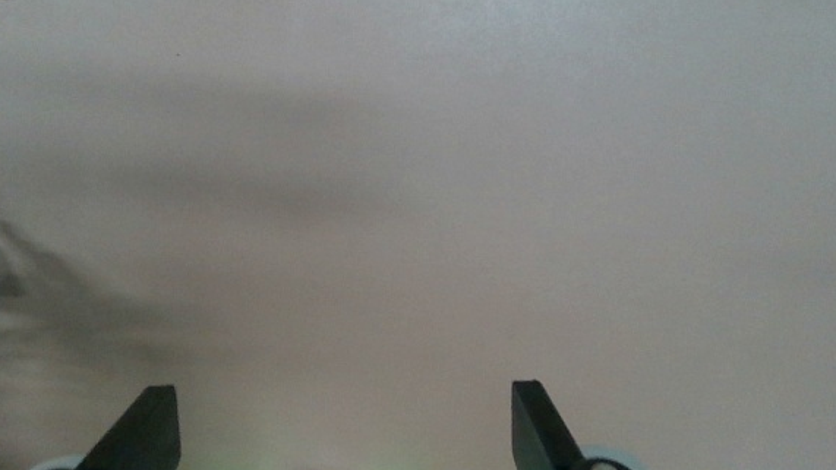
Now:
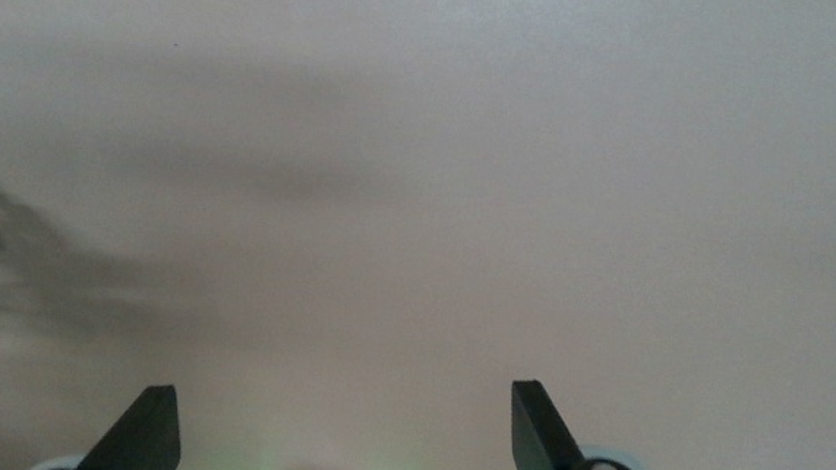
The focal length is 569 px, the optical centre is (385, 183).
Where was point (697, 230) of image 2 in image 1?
[686, 231]
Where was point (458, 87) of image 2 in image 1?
[451, 93]
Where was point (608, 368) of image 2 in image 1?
[602, 368]
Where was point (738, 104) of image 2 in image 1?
[721, 107]
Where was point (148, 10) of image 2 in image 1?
[151, 22]
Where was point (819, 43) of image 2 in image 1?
[796, 48]
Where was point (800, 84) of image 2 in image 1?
[780, 87]
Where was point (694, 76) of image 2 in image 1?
[678, 81]
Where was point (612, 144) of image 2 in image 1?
[601, 147]
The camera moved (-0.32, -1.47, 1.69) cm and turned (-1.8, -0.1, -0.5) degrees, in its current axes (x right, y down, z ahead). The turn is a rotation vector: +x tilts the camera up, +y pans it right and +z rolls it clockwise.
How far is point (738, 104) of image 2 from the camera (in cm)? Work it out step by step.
In image 1: (721, 107)
Lens distortion: small
With the camera's turn undone = (721, 107) rotated by (1.8, 0.1, 0.5) degrees = (725, 92)
Parallax in x = 725 − 738 = -13 px
Pixels from centre = 725 − 385 = 340 px
Depth = (focal length × move right − pixels from centre × move ahead) / parallax = (569 × (-0.32) − 340 × 1.69) / (-13) = (-182.08 − 574.6) / (-13) = -756.68 / (-13) = 58.2 cm
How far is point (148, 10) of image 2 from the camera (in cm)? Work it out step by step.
In image 1: (151, 22)
Lens distortion: small
With the camera's turn undone = (151, 22) rotated by (1.8, 0.1, 0.5) degrees = (151, 1)
Parallax in y = 1 − 10 = -9 px, too small to triangulate
Depth ≈ 56.0 cm
